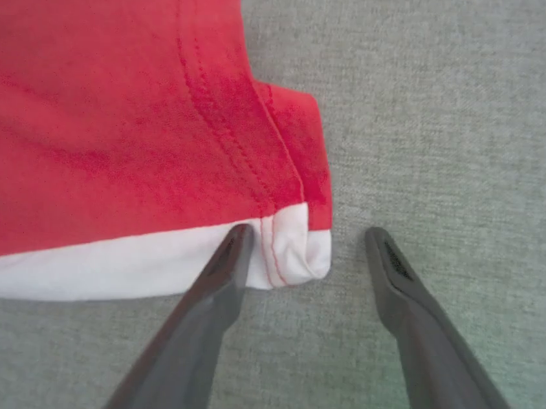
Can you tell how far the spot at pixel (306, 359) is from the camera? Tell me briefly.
Maybe 3.7 inches.

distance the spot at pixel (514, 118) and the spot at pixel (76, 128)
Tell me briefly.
roughly 5.6 inches

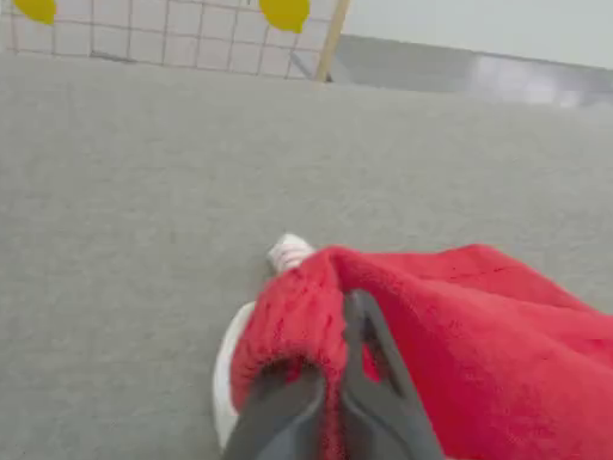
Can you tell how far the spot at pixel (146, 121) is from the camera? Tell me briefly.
Maybe 12.3 inches.

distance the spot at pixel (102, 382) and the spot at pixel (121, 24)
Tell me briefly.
roughly 29.0 inches

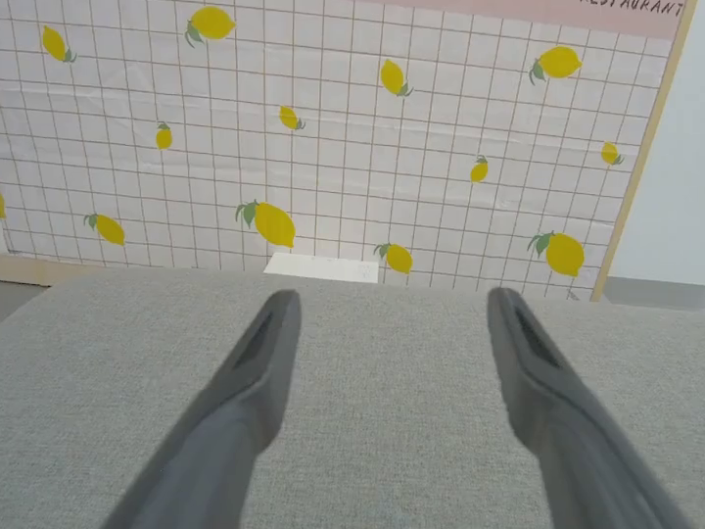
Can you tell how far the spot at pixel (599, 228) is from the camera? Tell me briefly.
Maybe 35.8 inches.

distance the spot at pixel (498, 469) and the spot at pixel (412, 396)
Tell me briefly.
roughly 2.7 inches

